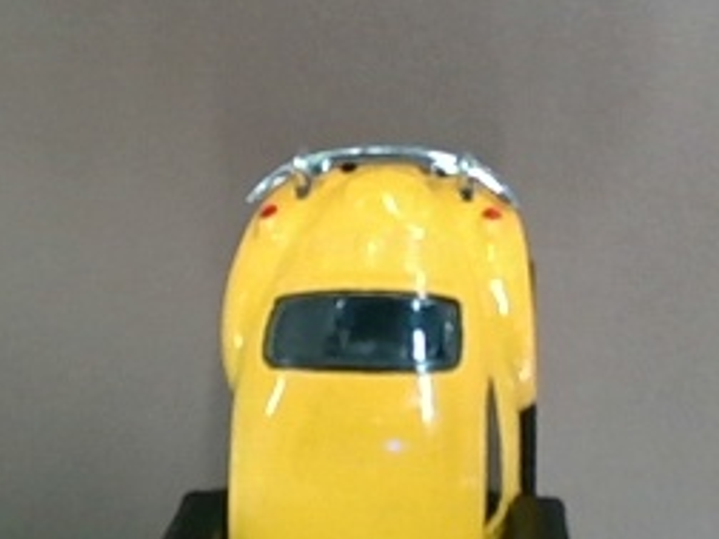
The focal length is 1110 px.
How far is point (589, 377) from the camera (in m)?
0.225
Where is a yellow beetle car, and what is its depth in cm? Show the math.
Pixel: (378, 303)
Edge pixels: (229, 491), (517, 491)
Size in pixels = 517 − 229 = 288 px
Physical size ≈ 3.9 cm
Depth = focal length × physical size ÷ size in pixels = 1110 × 3.9 ÷ 288 = 15.0 cm
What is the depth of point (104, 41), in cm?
22.1
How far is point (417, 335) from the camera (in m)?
0.146
